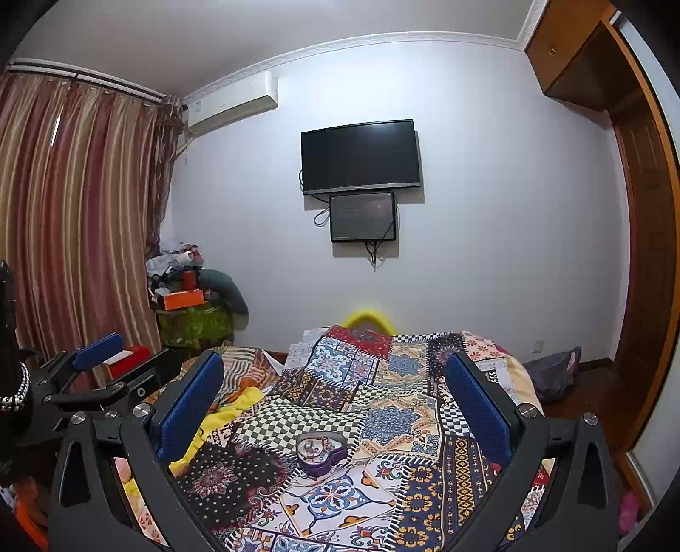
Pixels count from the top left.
What's nearer the camera in this picture, the spot at pixel (295, 129) or the spot at pixel (270, 437)?
The spot at pixel (270, 437).
What distance separates the spot at pixel (496, 173) from the camera?
4.2 feet.
Is it more than 3.4 feet from the camera to the spot at pixel (106, 244)?
Yep.
Which has the lower depth value, the spot at pixel (342, 180) or the spot at pixel (163, 189)?
The spot at pixel (342, 180).
How far does the camera sit from the spot at pixel (398, 178)?
4.6 feet.
Next, the distance between the spot at pixel (106, 244) and the spot at pixel (163, 189).
2.5 feet.
Quick check: how far is the spot at pixel (398, 178) from the spot at pixel (270, 437)?
4.6 feet.
